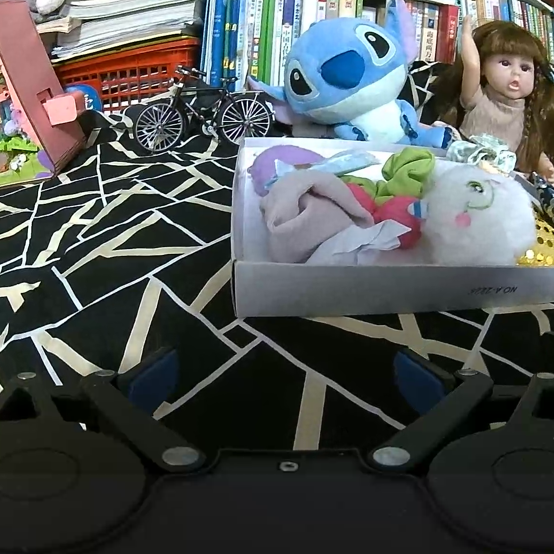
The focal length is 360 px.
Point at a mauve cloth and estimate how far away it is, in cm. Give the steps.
Pixel: (308, 205)
Endpoints: (288, 174), (324, 241)
Size in the image = sqrt((324 - 288)^2 + (241 - 174)^2) = 76 px
Real size: about 4.2 cm
Depth = focal length * real size / size in the image = 360 * 4.2 / 76 = 19.9 cm
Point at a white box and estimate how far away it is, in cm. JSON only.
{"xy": [399, 284], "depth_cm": 18.4}
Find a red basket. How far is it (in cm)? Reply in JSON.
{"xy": [131, 75], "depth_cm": 41.2}
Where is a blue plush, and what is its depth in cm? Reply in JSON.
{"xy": [348, 66], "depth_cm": 33.3}
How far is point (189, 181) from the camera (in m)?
0.339
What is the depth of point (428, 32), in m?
0.427
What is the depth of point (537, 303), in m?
0.206
